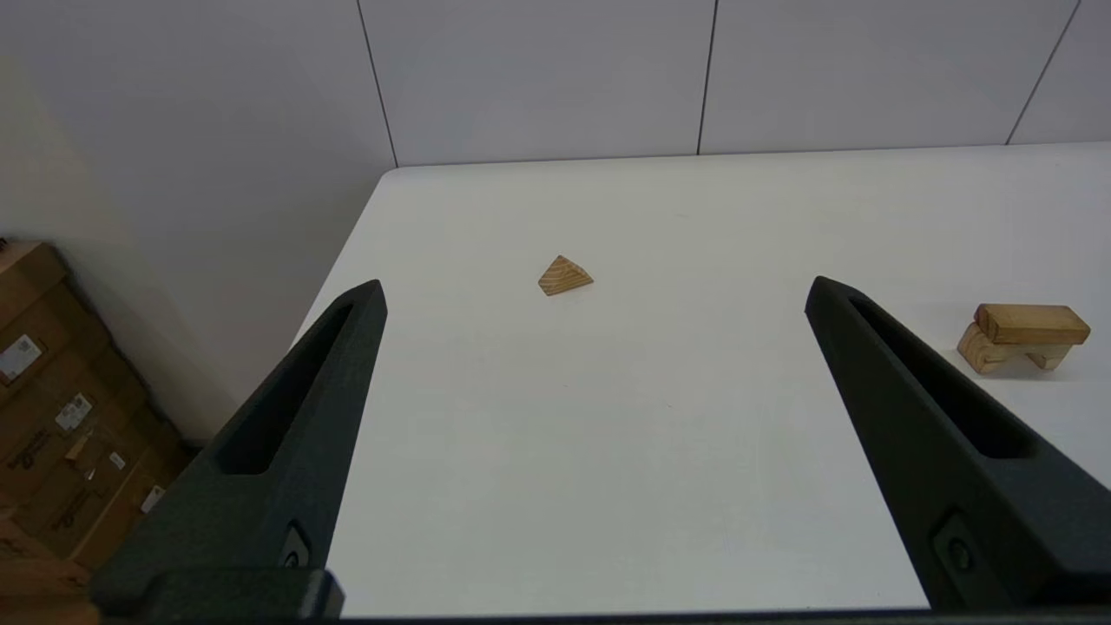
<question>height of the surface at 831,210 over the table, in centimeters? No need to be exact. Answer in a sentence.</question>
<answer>It's 0 cm up.</answer>
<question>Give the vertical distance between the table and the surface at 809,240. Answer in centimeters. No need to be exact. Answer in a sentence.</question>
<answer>Its height is 0 cm.</answer>
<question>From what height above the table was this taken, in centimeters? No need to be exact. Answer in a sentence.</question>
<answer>It's 32 cm up.</answer>
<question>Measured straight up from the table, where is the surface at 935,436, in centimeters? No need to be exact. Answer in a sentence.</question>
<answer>It's 25 cm up.</answer>
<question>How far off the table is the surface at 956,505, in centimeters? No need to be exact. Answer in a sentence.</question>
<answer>It's 25 cm up.</answer>
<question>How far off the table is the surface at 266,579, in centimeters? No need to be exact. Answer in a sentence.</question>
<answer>It's 26 cm up.</answer>
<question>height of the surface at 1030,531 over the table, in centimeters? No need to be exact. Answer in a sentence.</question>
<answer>It's 26 cm up.</answer>
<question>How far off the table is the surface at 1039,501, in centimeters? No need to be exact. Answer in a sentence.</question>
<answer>It's 26 cm up.</answer>
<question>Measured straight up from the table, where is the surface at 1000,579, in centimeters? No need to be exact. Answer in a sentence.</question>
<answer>Its height is 25 cm.</answer>
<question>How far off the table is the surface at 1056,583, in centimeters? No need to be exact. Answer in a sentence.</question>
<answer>It's 26 cm up.</answer>
